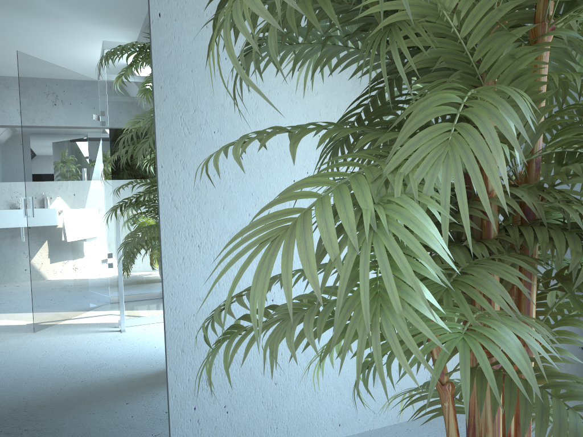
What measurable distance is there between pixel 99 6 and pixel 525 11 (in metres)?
1.29

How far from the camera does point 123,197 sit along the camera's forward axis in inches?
63.9

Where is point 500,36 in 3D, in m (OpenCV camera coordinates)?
(0.27, -0.24, 0.66)

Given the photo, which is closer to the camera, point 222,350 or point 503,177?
point 503,177

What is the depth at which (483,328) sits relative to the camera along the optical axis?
1.84ft

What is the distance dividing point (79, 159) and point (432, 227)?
1.34 m

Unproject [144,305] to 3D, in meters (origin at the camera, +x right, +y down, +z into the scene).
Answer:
(-0.48, 0.29, 1.66)

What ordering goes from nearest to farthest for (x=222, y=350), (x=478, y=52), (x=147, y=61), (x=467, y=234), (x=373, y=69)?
(x=467, y=234), (x=478, y=52), (x=373, y=69), (x=147, y=61), (x=222, y=350)

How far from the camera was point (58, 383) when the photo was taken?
156cm

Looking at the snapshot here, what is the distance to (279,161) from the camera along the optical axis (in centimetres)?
181

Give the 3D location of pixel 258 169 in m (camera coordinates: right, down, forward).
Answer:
(-0.12, -0.17, 1.78)

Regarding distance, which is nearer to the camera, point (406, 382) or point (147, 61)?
point (147, 61)

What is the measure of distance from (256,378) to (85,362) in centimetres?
58

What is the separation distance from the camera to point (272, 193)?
1.81 m

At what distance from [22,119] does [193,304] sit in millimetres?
779

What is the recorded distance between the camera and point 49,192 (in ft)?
5.05

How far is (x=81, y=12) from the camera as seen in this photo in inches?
61.4

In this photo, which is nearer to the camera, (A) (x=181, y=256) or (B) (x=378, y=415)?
(A) (x=181, y=256)

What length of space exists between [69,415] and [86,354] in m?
0.19

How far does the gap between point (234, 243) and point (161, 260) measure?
254mm

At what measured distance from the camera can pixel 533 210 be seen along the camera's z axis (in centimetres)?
73

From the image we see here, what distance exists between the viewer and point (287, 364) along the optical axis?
6.07 ft

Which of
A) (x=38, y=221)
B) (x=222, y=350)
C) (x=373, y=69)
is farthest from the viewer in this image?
(x=222, y=350)
